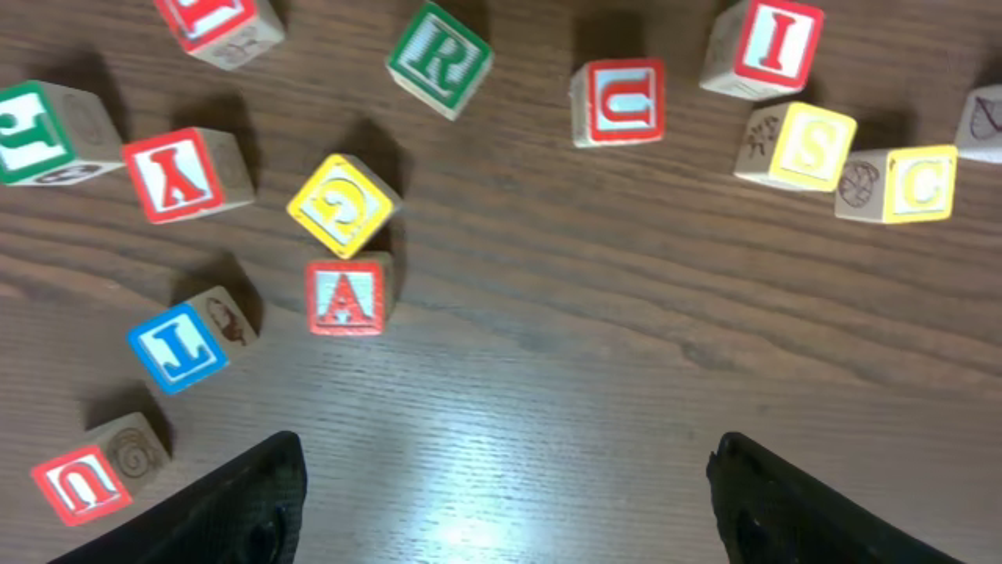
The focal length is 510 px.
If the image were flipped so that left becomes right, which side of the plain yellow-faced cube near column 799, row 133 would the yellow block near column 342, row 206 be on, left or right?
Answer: Right.
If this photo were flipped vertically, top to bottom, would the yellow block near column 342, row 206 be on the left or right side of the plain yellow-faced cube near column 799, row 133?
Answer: Left.
